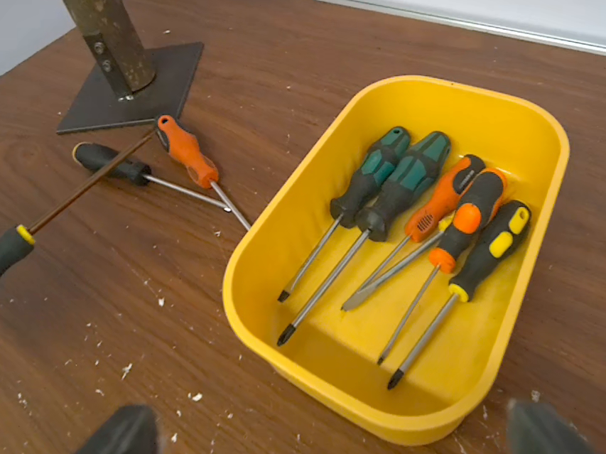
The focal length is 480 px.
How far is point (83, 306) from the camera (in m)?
0.392
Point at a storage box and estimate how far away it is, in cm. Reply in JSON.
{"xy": [496, 127], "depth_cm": 37.6}
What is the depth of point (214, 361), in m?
0.338
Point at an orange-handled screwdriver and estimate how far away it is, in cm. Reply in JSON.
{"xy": [178, 142], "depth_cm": 46.7}
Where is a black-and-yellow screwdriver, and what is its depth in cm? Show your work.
Position in the image: (510, 224)
Edge pixels: (389, 388), (525, 205)
Span in the image = √((525 − 389)² + (388 − 205)²) = 228 px
Actual span ≈ 15.5 cm
Depth = focal length × actual span ÷ span in the image = 480 × 15.5 ÷ 228 = 32.6 cm
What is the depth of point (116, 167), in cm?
47.3
